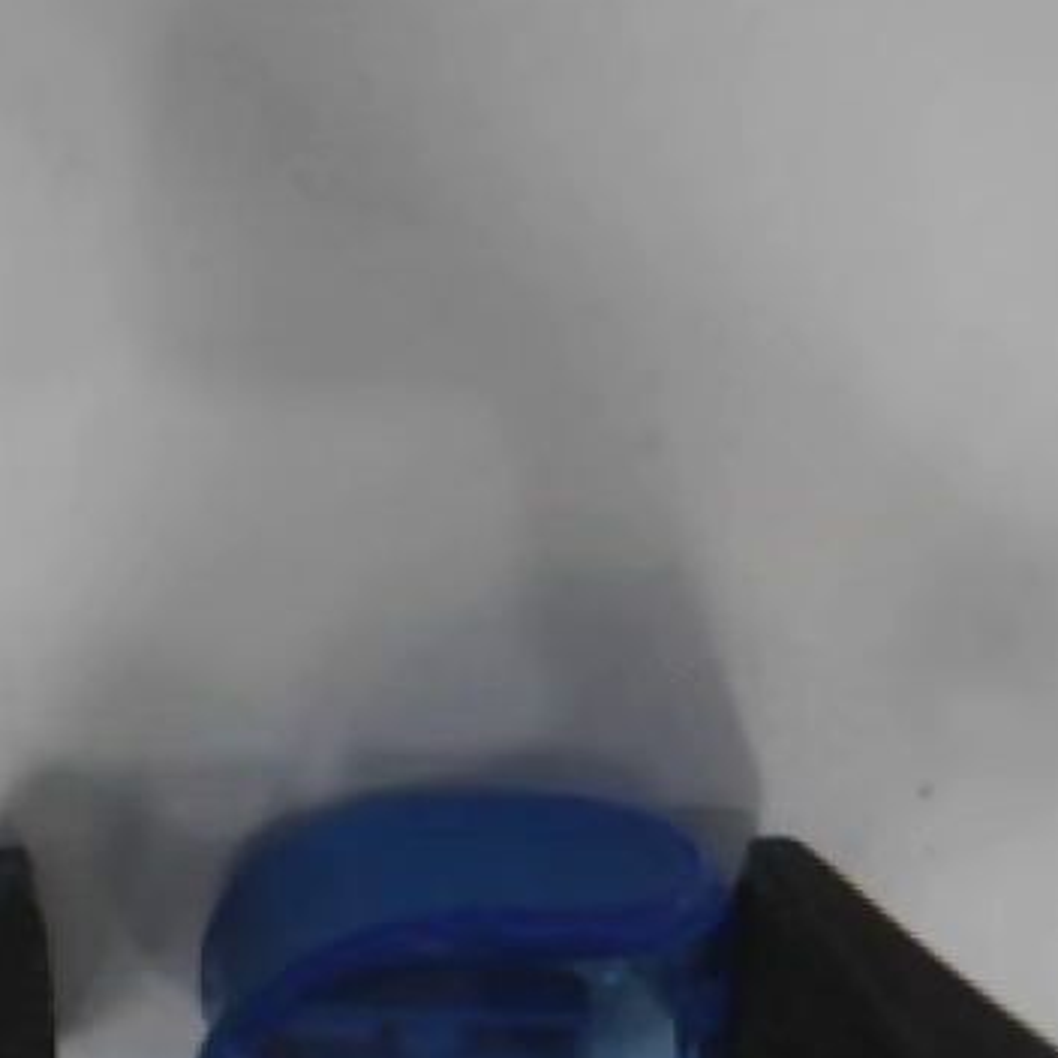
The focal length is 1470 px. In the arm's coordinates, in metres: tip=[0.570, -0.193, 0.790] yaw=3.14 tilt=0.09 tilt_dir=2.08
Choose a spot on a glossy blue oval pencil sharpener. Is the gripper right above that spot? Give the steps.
Glossy blue oval pencil sharpener: at (464, 993)
Spot straight below the gripper: (373, 885)
Offset right in the image ≈ 0.006 m
Offset up in the image ≈ 0.006 m, ignoring height (the point only appears below the landing spot because of the viewpoint)
Image right, in the arm's axes = (cos(yaw), sin(yaw)) = (cos(3.14), sin(3.14)) = (-1.000, 0.002)
Image up, in the arm's axes = (-sin(yaw), cos(yaw)) = (-0.002, -1.000)
Move = offset right × image right + offset up × image up = 0.006 × (-1.000, 0.002) + 0.006 × (-0.002, -1.000) = (-0.006, -0.006) m
Target = tip + move = (0.570, -0.193) + (-0.006, -0.006) = (0.564, -0.199) m
Distance to move = √((-0.006)² + (-0.006)²) = 0.008 m
Lined up (within 0.02 m)? 0.008 < 0.02, so yes
